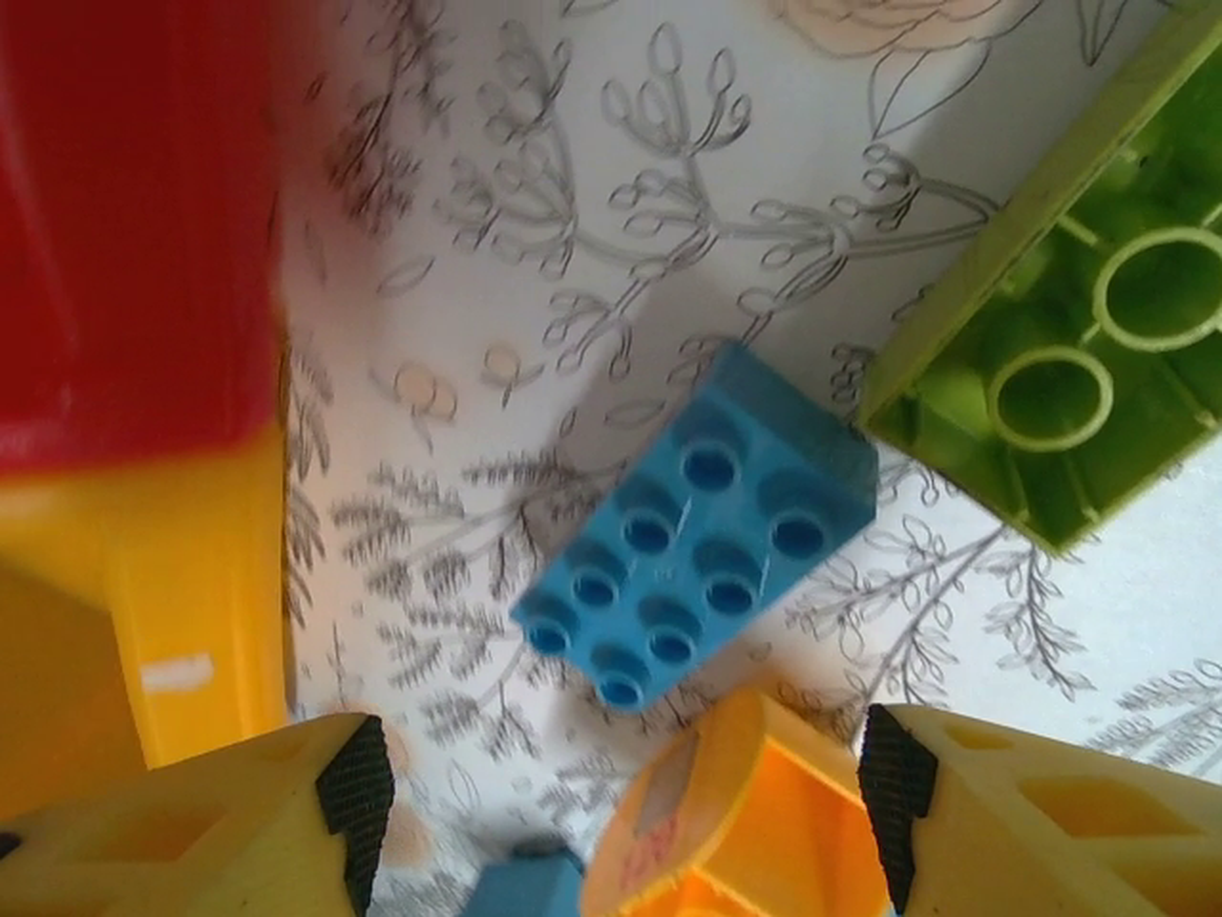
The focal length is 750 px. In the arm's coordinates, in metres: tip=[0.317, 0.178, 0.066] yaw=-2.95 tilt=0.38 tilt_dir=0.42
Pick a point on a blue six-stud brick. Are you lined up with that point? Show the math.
Blue six-stud brick: at (697, 526)
Spot straight below the gripper: (695, 588)
Error right in the picture ≈ 0.000 m
Error up in the picture ≈ 0.010 m
Picture right, in the arm's axes = (cos(yaw), sin(yaw)) = (cos(-2.95), sin(-2.95)) = (-0.982, -0.190)
Picture up, in the arm's axes = (-sin(yaw), cos(yaw)) = (0.190, -0.982)
Move = error right × picture right + error up × picture up = 0.000 × (-0.982, -0.190) + 0.010 × (0.190, -0.982) = (0.002, -0.010) m
Goal = tip + move = (0.317, 0.178) + (0.002, -0.010) = (0.319, 0.168) m
Length of the move = √(0.002² + (-0.010)²) = 0.010 m
Lined up (within 0.02 m)? 0.010 < 0.02, so yes
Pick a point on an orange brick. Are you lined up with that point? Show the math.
Orange brick: at (774, 841)
Spot straight below the gripper: (695, 588)
Error right in the picture ≈ 0.019 m
Error up in the picture ≈ -0.044 m
Picture right, in the arm's axes = (cos(yaw), sin(yaw)) = (cos(-2.95), sin(-2.95)) = (-0.982, -0.190)
Picture up, in the arm's axes = (-sin(yaw), cos(yaw)) = (0.190, -0.982)
Move = error right × picture right + error up × picture up = 0.019 × (-0.982, -0.190) + (-0.044) × (0.190, -0.982) = (-0.027, 0.040) m
Goal = tip + move = (0.317, 0.178) + (-0.027, 0.040) = (0.290, 0.218) m
Length of the move = √((-0.027)² + 0.040²) = 0.048 m
Lined up (within 0.02 m)? 0.048 ≥ 0.02, so no
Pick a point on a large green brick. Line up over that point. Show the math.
Large green brick: at (1070, 373)
Spot straight below the gripper: (695, 588)
Error right in the picture ≈ 0.044 m
Error up in the picture ≈ 0.040 m
Picture right, in the arm's axes = (cos(yaw), sin(yaw)) = (cos(-2.95), sin(-2.95)) = (-0.982, -0.190)
Picture up, in the arm's axes = (-sin(yaw), cos(yaw)) = (0.190, -0.982)
Move = error right × picture right + error up × picture up = 0.044 × (-0.982, -0.190) + 0.040 × (0.190, -0.982) = (-0.036, -0.048) m
Goal = tip + move = (0.317, 0.178) + (-0.036, -0.048) = (0.281, 0.130) m
Length of the move = √((-0.036)² + (-0.048)²) = 0.060 m
Lined up already (within 0.02 m)? 0.060 ≥ 0.02, so no
